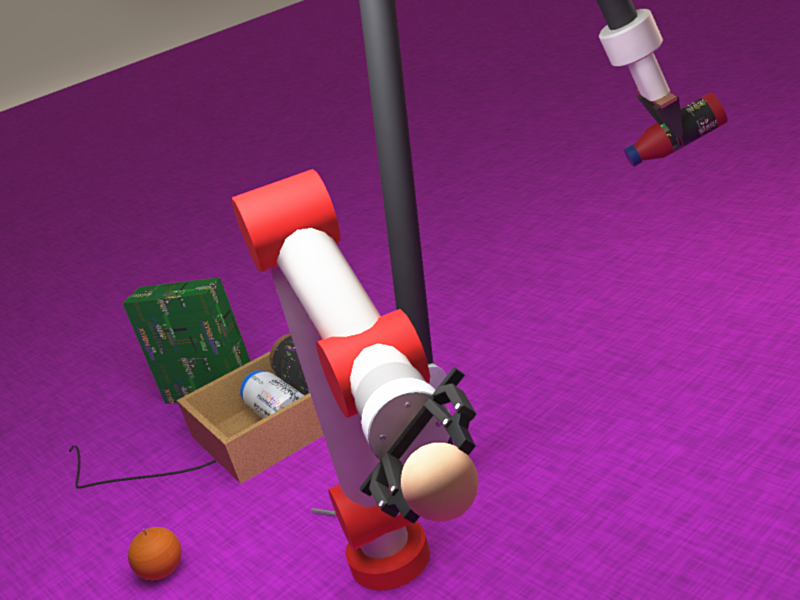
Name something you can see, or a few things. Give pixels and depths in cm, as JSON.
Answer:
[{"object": "ball", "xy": [439, 482], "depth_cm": 65.6}]

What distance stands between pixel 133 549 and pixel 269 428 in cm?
27.5

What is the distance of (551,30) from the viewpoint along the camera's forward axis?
145.49 inches

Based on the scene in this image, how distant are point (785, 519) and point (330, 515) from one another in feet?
1.915

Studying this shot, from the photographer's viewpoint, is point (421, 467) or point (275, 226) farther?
point (275, 226)

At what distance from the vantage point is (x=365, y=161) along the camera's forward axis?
273.3 cm

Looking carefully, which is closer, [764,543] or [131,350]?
[764,543]

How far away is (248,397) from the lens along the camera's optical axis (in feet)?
5.020

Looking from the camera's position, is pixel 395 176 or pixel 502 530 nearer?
pixel 395 176

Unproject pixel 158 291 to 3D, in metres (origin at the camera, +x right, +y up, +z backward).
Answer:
(-0.420, 0.015, -1.609)

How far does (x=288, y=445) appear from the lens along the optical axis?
1.438 meters

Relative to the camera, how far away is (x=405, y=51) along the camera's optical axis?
4.040 meters

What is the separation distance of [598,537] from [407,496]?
52.8 centimetres

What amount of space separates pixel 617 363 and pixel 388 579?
54.0 centimetres

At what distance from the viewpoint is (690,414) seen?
4.228ft

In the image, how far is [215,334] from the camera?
158.5cm

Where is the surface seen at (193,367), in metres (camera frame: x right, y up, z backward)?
(-0.364, -0.119, -1.633)

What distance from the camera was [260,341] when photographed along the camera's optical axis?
72.02 inches
